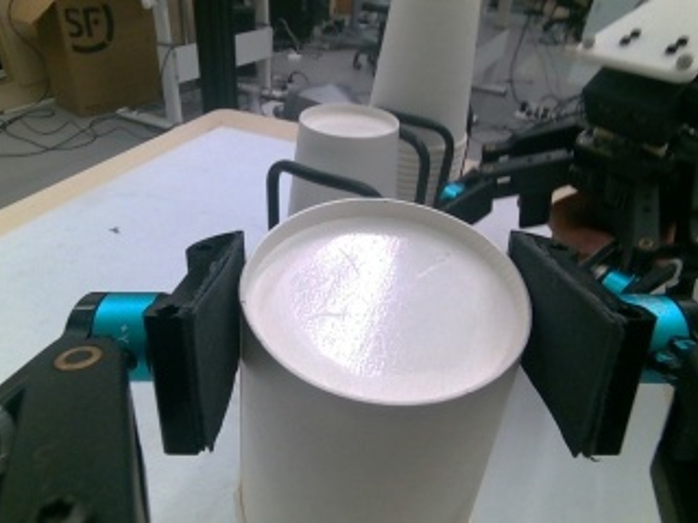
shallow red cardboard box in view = N
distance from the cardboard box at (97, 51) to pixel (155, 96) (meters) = 0.4
